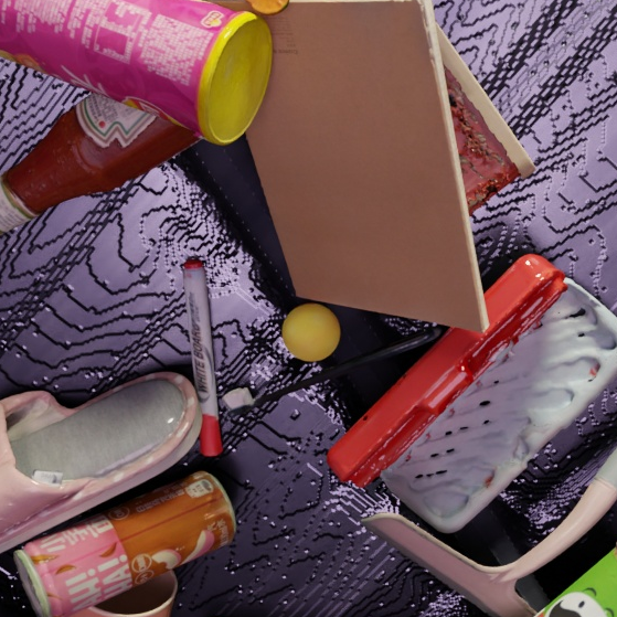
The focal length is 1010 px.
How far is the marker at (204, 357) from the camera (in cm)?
71.8
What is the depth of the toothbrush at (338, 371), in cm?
68.9
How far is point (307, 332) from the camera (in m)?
0.677
